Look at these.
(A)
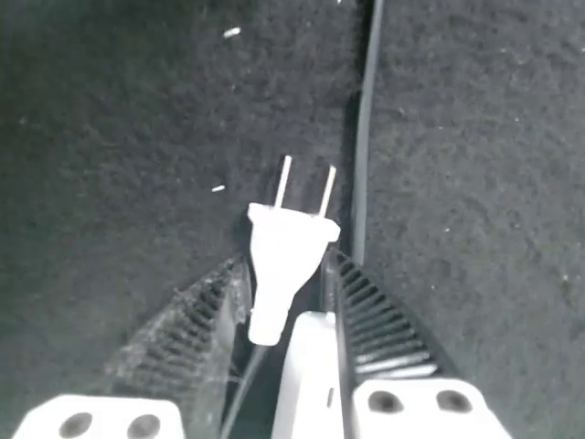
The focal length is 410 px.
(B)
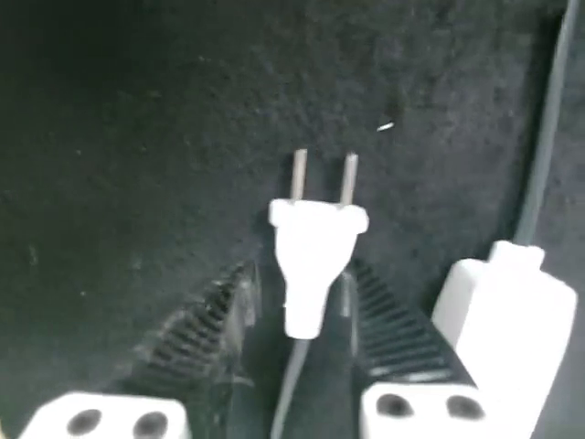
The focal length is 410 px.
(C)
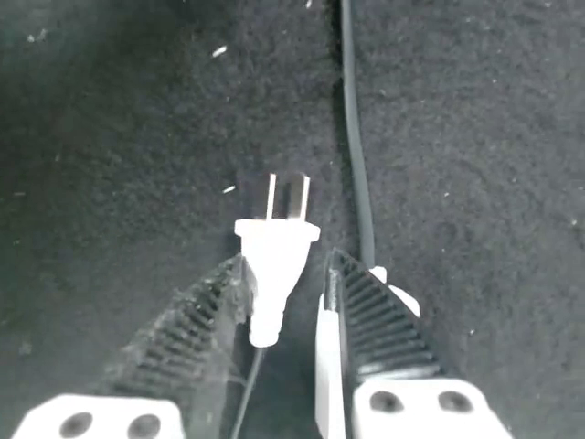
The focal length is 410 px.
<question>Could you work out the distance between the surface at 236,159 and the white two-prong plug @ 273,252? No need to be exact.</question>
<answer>3cm</answer>
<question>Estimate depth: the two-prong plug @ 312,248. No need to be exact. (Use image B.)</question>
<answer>11cm</answer>
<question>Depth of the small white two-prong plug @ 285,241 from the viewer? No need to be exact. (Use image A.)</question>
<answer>11cm</answer>
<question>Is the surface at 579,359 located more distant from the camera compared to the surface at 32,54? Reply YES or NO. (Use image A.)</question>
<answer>YES</answer>
